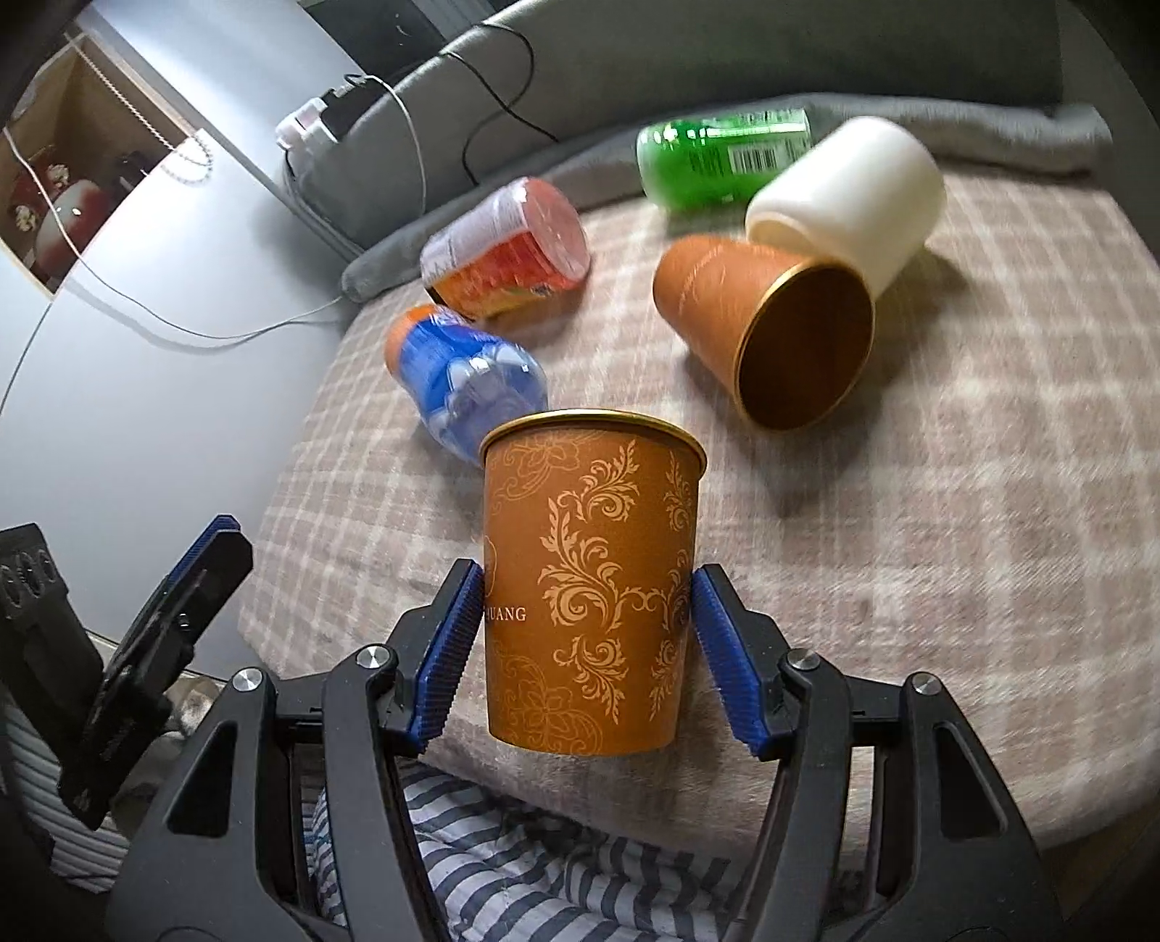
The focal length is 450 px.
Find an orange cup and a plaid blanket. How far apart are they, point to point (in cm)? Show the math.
Orange cup: pixel (591, 600), depth ~ 9.9 cm
Plaid blanket: pixel (941, 507), depth ~ 12.6 cm
Offset in the image plane ~ 13.2 cm
Depth offset = 12.6 - 9.9 = 2.7 cm
Straight-line distance = sqrt(offset in the image plane**2 + depth offset**2) = sqrt(13.2**2 + 2.7**2) = 13.5 cm
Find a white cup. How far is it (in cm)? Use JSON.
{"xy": [855, 197], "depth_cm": 13.3}
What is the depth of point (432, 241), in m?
0.288
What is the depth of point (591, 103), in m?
0.299
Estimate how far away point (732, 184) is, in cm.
23.5
